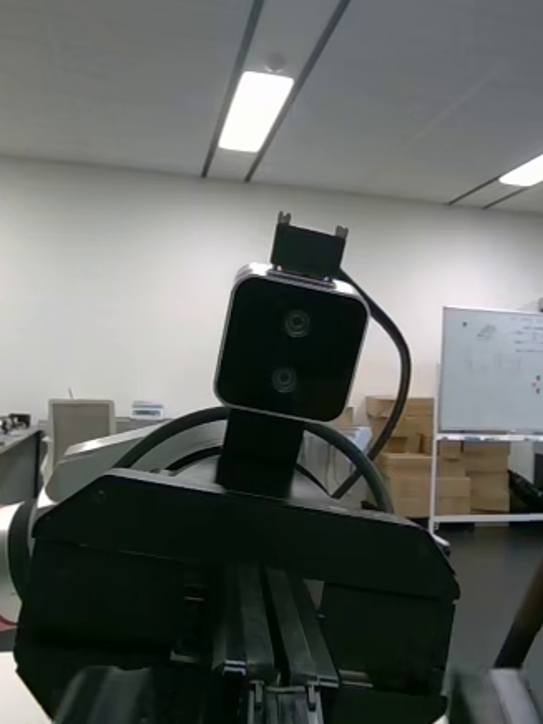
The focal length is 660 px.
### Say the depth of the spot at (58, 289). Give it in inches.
207 in or so.

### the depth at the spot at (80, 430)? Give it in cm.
414 cm.

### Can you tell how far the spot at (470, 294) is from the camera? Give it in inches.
Close to 231 in.

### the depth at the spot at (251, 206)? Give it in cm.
Approximately 564 cm.

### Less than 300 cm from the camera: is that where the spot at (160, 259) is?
no

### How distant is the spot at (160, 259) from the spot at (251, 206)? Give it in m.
I'd say 0.92 m.

